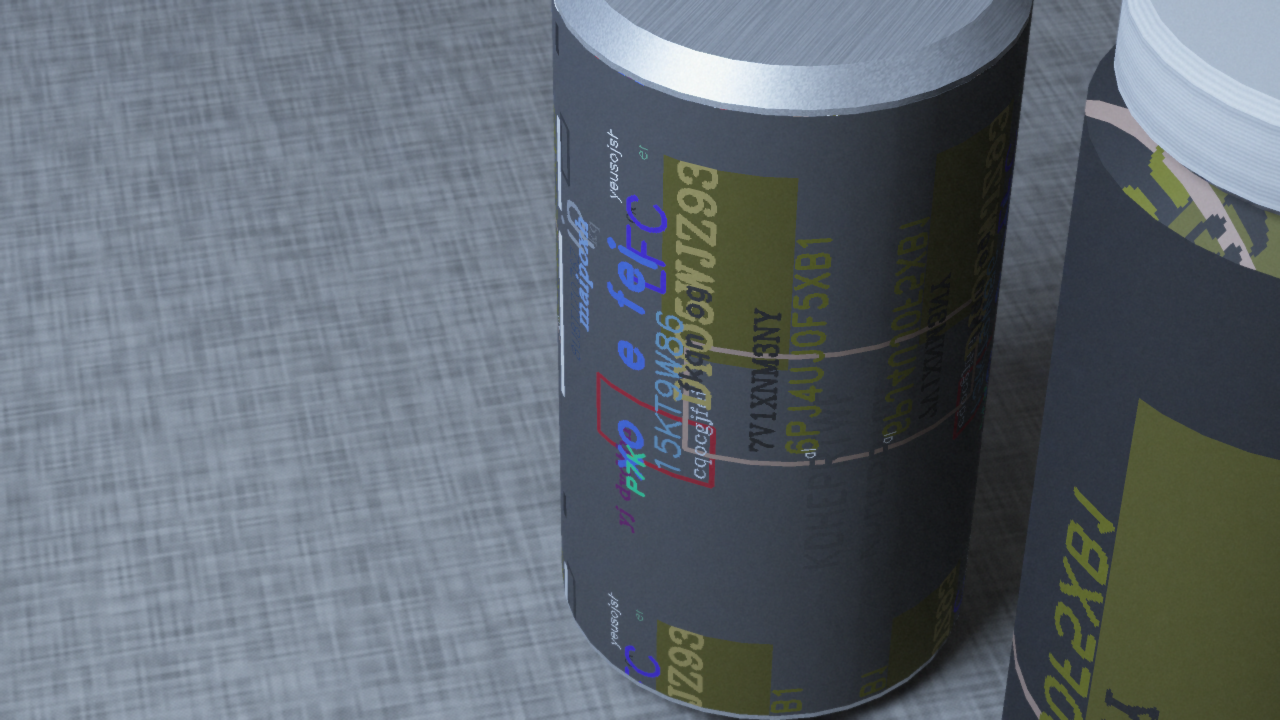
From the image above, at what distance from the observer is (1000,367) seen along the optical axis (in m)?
0.481

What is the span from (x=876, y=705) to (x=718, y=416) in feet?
0.232

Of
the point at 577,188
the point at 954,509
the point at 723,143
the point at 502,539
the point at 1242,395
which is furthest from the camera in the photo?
the point at 502,539

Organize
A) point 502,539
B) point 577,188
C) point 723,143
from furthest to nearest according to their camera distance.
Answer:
point 502,539, point 577,188, point 723,143

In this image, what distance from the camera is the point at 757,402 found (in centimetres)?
36.7

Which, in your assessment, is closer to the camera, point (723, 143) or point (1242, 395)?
point (1242, 395)

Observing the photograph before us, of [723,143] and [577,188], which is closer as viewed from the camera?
[723,143]

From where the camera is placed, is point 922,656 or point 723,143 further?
point 922,656

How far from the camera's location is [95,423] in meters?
0.467

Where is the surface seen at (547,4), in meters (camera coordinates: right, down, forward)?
(-0.020, -0.078, 0.576)

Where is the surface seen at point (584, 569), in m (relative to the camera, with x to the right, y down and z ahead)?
(-0.009, 0.033, 0.411)

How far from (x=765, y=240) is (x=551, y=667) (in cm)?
10.3

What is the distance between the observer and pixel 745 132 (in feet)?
1.111

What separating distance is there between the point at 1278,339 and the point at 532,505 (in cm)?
17.4

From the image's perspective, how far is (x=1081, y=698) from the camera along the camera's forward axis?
0.363m

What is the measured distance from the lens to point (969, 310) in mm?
372

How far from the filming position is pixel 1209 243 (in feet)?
1.005

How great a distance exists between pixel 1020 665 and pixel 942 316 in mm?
54

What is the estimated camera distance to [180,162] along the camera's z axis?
0.529m

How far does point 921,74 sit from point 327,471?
16.0 cm

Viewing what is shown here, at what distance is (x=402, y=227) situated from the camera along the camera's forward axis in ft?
1.682

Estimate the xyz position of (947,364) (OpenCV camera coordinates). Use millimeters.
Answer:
(44, 1, 375)

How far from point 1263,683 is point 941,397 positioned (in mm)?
64
